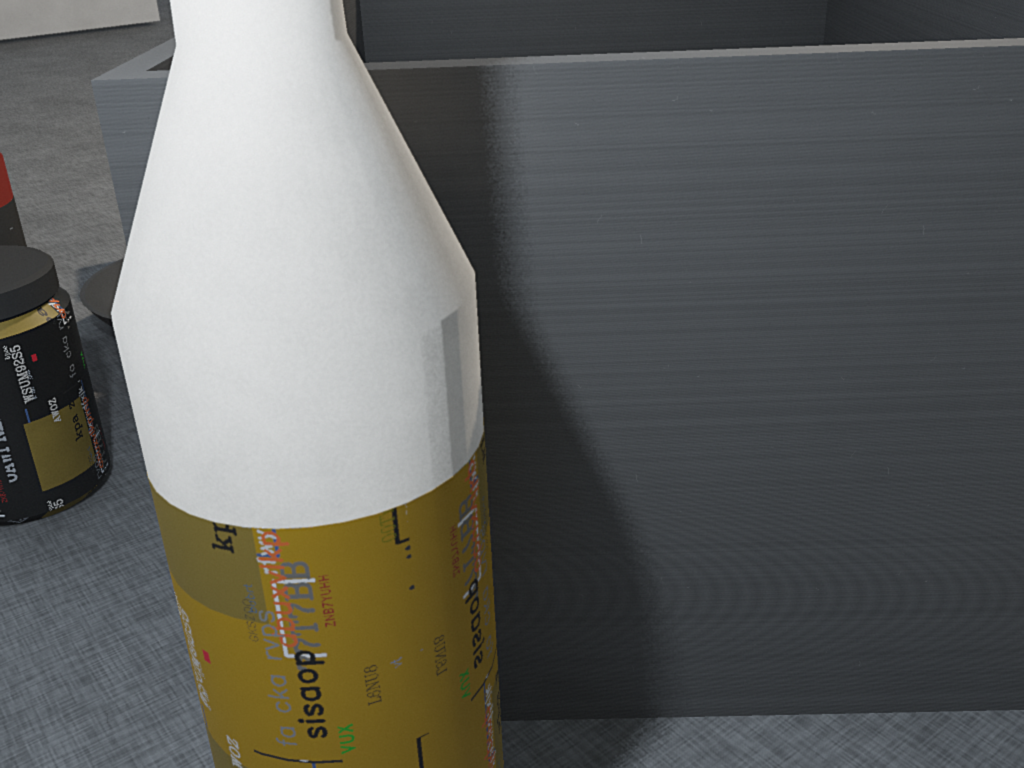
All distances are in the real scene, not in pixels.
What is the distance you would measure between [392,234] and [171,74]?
51 millimetres

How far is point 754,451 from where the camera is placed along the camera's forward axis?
0.309m

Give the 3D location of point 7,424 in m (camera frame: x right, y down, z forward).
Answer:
(-0.220, 0.018, 0.453)

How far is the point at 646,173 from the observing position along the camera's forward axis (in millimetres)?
272

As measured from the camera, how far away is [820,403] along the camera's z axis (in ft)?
0.990

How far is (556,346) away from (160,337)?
12.8 cm

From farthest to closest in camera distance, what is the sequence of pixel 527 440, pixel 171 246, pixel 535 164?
1. pixel 527 440
2. pixel 535 164
3. pixel 171 246

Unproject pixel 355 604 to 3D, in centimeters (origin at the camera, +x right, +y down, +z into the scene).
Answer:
(-3.2, 4.6, 21.5)

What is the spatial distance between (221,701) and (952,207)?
22.1cm

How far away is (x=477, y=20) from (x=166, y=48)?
352 millimetres

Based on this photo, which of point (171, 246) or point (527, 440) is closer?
point (171, 246)

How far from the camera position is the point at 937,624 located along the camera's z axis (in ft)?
1.109

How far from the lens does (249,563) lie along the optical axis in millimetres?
209

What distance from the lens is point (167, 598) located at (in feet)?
1.400

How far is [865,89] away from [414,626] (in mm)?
172

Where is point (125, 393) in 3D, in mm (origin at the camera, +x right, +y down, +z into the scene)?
(-222, 5, 597)

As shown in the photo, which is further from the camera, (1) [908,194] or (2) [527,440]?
(2) [527,440]

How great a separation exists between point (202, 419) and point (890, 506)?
0.704 feet

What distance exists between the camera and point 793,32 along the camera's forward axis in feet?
2.057

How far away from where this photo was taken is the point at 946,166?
10.63 inches

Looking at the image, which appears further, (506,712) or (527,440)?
(506,712)

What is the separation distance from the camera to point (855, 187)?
27.3cm

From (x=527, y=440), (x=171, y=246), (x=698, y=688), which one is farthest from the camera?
(x=698, y=688)
